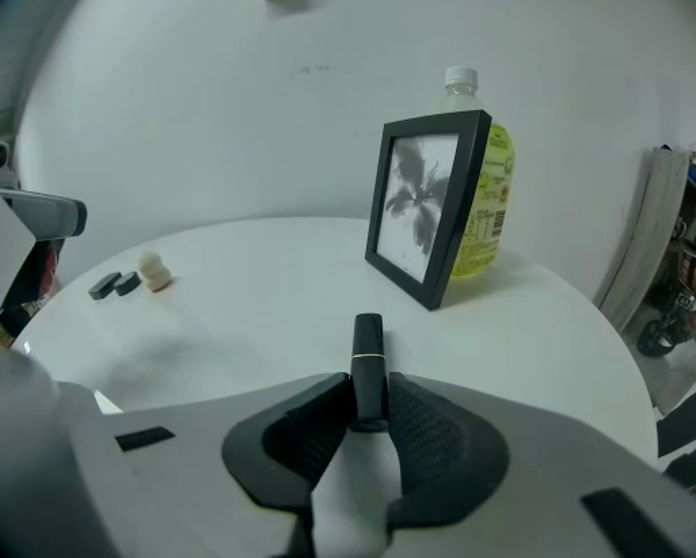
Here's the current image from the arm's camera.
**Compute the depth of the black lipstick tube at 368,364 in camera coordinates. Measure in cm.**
12.4 cm

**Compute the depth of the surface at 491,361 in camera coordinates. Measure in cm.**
11.9 cm

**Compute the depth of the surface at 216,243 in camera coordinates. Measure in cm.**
38.8 cm

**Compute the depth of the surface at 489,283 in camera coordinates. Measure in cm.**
19.3 cm

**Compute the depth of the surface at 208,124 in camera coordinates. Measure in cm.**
39.7 cm

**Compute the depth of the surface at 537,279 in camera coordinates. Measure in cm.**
18.5 cm

